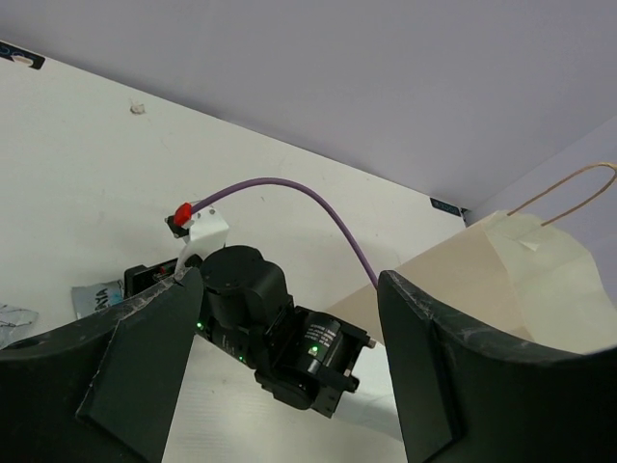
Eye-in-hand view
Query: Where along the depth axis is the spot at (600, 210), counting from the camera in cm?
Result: about 78.7 centimeters
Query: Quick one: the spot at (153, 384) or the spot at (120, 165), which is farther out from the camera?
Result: the spot at (120, 165)
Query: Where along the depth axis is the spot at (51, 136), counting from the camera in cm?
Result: about 55.7 centimeters
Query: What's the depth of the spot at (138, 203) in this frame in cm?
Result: about 57.2 centimeters
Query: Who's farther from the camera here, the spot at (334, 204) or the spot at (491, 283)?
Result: the spot at (334, 204)
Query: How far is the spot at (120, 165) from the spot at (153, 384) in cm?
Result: about 56.3 centimeters
